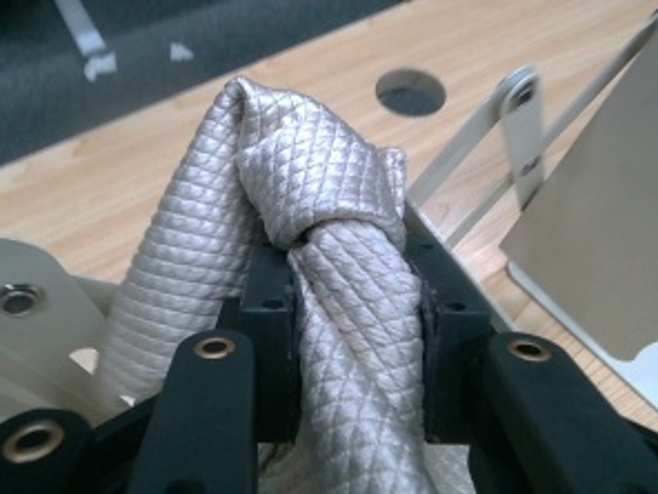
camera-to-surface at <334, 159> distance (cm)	9.4
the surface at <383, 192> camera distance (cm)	9.7
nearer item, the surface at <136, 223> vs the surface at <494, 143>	surface at <136, 223>
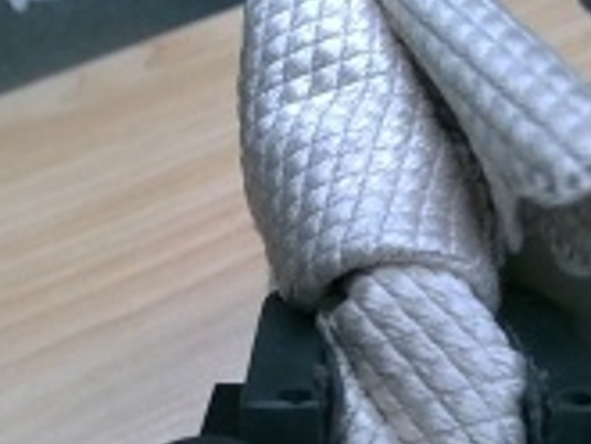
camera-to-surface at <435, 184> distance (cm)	9.6
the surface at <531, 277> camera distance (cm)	10.6
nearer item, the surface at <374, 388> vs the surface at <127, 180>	surface at <374, 388>
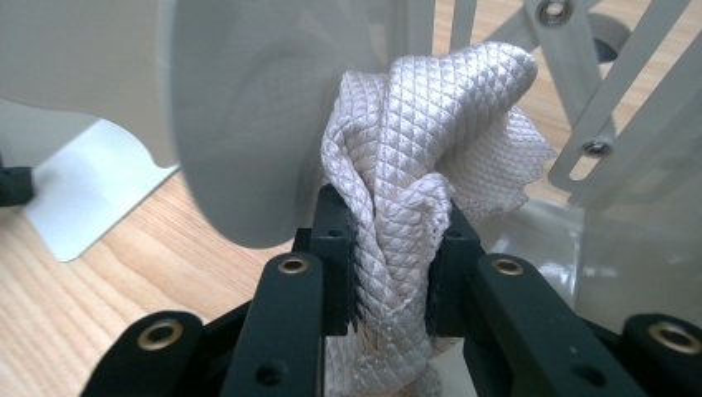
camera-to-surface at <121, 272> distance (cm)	19.2
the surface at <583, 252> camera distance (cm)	16.5
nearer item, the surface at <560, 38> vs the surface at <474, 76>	surface at <474, 76>
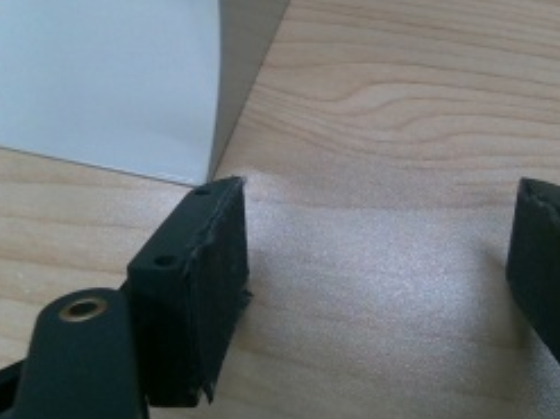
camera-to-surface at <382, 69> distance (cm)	13.4
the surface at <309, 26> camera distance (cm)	14.4
